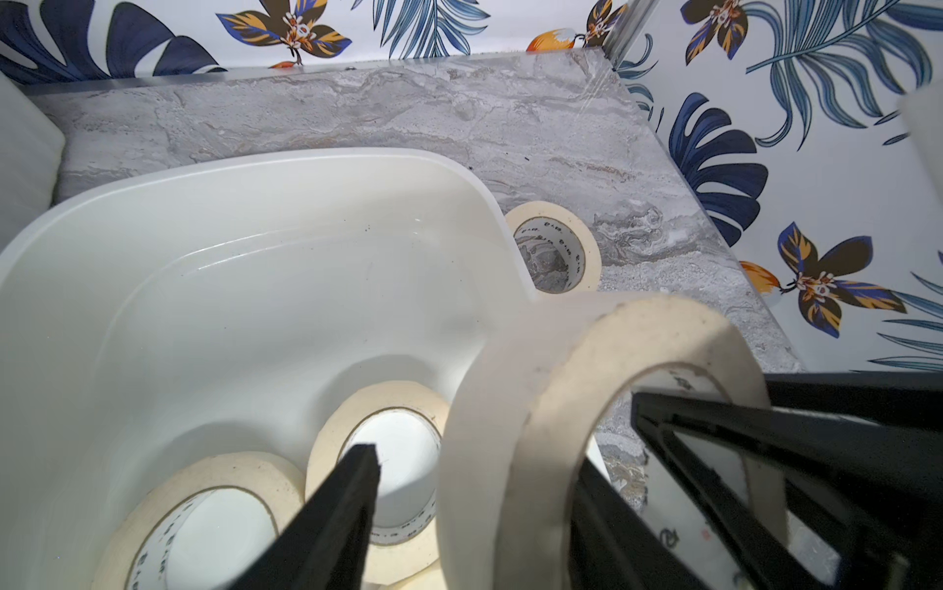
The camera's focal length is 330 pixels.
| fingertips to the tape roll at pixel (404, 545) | 17.7 centimetres |
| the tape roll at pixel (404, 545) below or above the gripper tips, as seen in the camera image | below |
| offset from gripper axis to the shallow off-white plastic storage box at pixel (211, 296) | 21.9 centimetres left and 5.5 centimetres down |
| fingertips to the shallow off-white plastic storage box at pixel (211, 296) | 29.3 centimetres |
